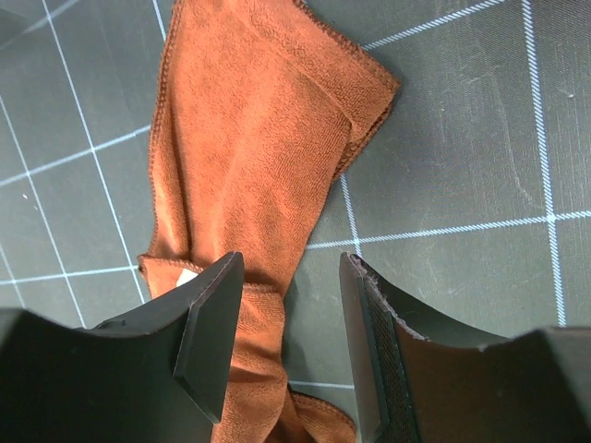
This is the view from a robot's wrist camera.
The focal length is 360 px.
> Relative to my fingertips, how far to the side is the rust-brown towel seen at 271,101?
Left by 1.2 centimetres.
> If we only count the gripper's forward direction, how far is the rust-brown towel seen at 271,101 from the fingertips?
Around 10.8 centimetres.
